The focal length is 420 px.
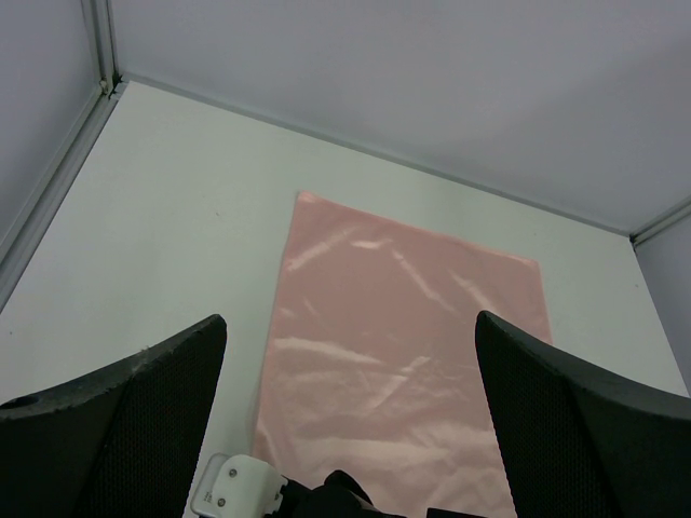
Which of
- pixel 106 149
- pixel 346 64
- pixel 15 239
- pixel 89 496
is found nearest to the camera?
pixel 89 496

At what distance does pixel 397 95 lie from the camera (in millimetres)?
745

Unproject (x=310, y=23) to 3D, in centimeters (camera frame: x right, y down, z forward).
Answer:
(-6.3, -36.8, 64.9)

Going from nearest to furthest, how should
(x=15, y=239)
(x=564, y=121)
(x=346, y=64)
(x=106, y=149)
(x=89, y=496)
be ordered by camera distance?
(x=89, y=496), (x=15, y=239), (x=106, y=149), (x=346, y=64), (x=564, y=121)

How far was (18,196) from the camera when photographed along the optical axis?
560 millimetres

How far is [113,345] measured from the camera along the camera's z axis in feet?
1.640

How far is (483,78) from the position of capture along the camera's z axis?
710 mm

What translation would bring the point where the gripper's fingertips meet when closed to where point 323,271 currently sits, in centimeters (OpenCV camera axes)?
(-4.1, -0.3, 50.1)

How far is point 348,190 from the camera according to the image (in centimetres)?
75.7

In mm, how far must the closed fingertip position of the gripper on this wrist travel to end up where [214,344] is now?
45

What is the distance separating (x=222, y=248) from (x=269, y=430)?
10.26 inches

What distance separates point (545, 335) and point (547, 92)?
423 millimetres

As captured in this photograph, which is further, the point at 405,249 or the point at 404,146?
the point at 404,146

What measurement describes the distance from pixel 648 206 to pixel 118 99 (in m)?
1.095

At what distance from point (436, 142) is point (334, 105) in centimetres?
21.3

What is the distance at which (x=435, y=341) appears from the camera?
2.154 ft

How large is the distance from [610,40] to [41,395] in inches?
32.20

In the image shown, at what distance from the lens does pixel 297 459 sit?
0.506 m

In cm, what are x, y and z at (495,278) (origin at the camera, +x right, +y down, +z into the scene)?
(26.1, 3.2, 76.8)

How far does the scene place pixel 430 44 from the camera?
2.193ft

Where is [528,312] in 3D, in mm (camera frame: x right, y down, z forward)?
(317, 92, 756)

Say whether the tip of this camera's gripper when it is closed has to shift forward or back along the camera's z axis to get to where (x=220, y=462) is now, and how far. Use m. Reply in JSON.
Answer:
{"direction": "forward", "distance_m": 0.176}

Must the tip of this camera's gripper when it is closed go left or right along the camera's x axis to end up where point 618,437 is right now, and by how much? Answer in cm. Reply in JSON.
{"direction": "right", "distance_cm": 4.5}

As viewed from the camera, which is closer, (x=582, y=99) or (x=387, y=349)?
(x=387, y=349)

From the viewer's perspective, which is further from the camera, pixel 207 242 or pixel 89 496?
pixel 207 242

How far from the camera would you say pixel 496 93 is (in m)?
0.732

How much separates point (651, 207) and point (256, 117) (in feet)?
2.901
